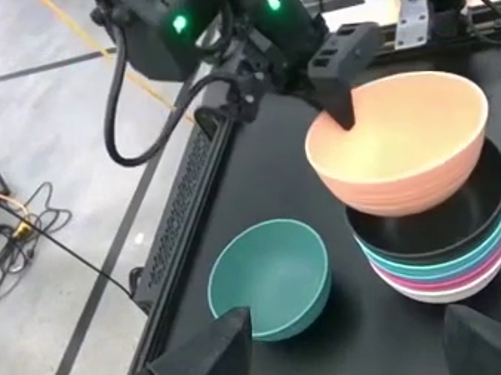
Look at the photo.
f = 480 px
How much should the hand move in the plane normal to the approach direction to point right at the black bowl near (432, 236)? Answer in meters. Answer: 0.094 meters right / 0.073 meters down.
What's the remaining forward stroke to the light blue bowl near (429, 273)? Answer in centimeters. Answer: Approximately 29.2 centimeters.
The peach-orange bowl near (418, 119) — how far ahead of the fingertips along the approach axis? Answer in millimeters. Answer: Approximately 345 millimeters.
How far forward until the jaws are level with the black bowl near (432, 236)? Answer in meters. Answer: Approximately 0.286 meters.
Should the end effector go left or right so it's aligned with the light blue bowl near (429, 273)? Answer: Right.
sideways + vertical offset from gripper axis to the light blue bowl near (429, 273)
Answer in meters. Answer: 0.097 meters right / 0.109 meters down.
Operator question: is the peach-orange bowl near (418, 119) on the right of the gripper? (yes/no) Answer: Yes.
